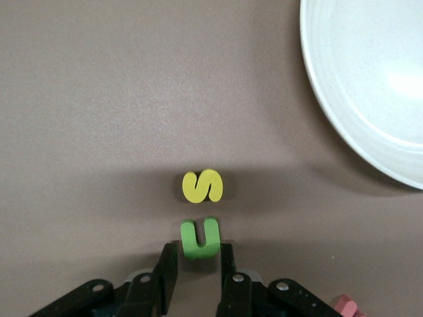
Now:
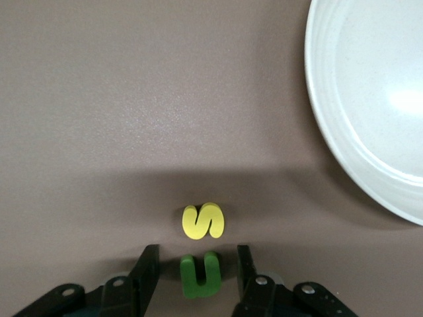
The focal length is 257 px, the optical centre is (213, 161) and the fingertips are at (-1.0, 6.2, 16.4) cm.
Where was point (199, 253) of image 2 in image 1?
[199, 216]
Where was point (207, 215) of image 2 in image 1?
[206, 179]
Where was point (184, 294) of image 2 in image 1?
[185, 255]
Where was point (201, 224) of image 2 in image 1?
[200, 188]
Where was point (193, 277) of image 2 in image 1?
[193, 239]
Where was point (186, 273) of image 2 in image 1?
[186, 235]
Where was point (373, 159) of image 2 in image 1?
[374, 132]
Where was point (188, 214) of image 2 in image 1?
[188, 178]
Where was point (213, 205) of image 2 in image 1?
[212, 171]
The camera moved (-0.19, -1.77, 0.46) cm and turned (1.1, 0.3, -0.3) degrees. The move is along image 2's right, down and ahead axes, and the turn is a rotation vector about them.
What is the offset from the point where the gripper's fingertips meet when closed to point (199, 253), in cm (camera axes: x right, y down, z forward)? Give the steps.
Match in image 1: (199, 216)
Lens distortion: small
Without the rotation = (199, 216) rotated by (-1.1, -0.3, 0.3) degrees = (197, 221)
Disparity in y = 221 - 253 = -32 px
Pixels from centre = 221 - 161 = 60 px
Depth = (focal length × move down - pixels from centre × move ahead) / disparity = (257 × (-1.77) - 60 × 0.46) / (-32) = (-454.89 - 27.6) / (-32) = -482.49 / (-32) = 15.1 cm
Right of the camera = (x - centre x) × depth / focal length = (199 - 213) × 15.1 / 257 = -0.8 cm
Down from the camera = (y - centre y) × depth / focal length = (253 - 161) × 15.1 / 257 = 5.4 cm
Offset = (right, down, depth) - fingertips = (-0.8, 5.4, 15.1) - (-1.0, 6.2, 16.4) = (0.2, -0.8, -1.3) cm
Is that point where the fingertips would close? yes
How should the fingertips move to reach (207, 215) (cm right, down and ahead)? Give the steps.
Match in image 1: (206, 179)
Lens distortion: small
Without the rotation = (206, 179) rotated by (-1.1, -0.3, 0.3) degrees = (205, 184)
Disparity in y = 184 - 215 = -31 px
Pixels from centre = 184 - 161 = 23 px
Depth = (focal length × move down - pixels from centre × move ahead) / disparity = (257 × (-1.77) - 23 × 0.46) / (-31) = (-454.89 - 10.58) / (-31) = -465.47 / (-31) = 15.0 cm
Right of the camera = (x - centre x) × depth / focal length = (207 - 213) × 15.0 / 257 = -0.4 cm
Down from the camera = (y - centre y) × depth / focal length = (215 - 161) × 15.0 / 257 = 3.2 cm
Offset = (right, down, depth) - fingertips = (-0.4, 3.2, 15.0) - (-1.0, 6.2, 16.4) = (0.6, -3.0, -1.4) cm
Is that point where the fingertips would close? no
